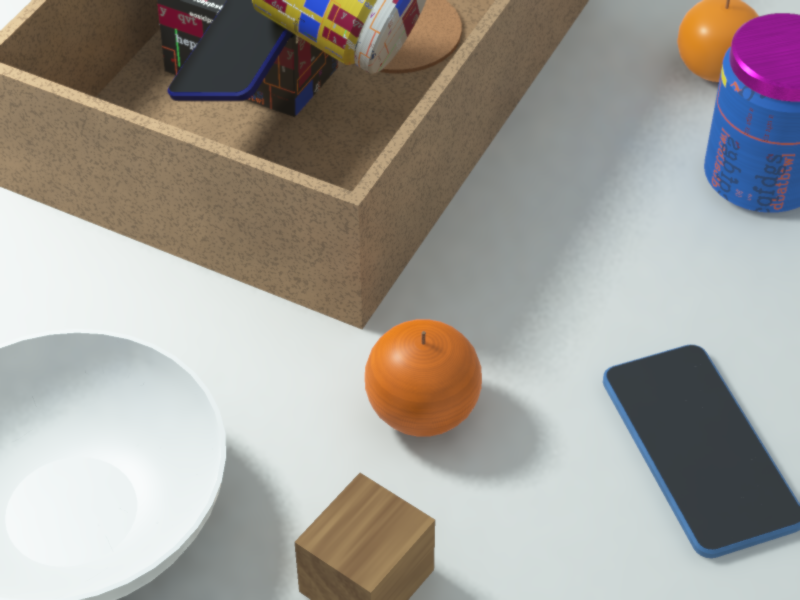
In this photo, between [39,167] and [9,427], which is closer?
[9,427]

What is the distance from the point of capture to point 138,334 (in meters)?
1.13

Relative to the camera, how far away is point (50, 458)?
1054 millimetres

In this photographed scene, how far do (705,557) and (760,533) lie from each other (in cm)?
3.7

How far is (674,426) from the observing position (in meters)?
1.06

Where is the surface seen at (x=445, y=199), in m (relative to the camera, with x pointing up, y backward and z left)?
(0.072, -1.196, -0.033)

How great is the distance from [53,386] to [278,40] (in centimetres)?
29.3

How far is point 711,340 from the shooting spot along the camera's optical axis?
1122mm

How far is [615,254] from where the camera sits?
3.851ft

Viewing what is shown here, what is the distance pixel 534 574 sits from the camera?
100.2 centimetres

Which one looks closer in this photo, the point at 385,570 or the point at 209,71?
the point at 385,570

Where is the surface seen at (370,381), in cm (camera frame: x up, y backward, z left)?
(-5.1, -104.1, 1.8)

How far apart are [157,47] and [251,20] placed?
14.6 cm

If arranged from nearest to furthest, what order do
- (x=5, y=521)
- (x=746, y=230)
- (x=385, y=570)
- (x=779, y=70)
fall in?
(x=385, y=570) → (x=5, y=521) → (x=779, y=70) → (x=746, y=230)

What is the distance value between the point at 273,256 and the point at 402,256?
0.09 metres

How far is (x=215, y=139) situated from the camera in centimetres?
124.8

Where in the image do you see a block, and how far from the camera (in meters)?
[366, 547], 0.951 meters

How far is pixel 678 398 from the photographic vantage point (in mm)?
1079
